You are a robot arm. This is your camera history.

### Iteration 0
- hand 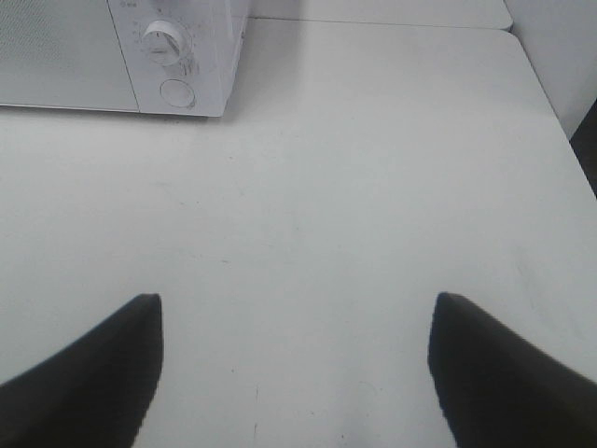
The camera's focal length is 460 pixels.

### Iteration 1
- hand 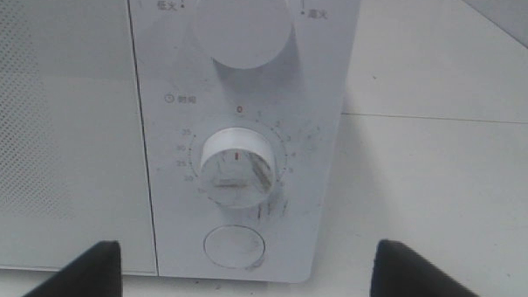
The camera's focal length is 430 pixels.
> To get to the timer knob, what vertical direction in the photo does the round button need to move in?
up
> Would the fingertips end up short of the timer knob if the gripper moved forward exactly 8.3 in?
no
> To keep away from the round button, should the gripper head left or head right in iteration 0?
right
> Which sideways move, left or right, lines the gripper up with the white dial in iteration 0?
left
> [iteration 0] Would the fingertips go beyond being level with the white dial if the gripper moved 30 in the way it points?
yes
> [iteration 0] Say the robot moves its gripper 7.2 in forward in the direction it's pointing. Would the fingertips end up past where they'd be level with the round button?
no
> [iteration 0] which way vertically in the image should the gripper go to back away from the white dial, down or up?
down
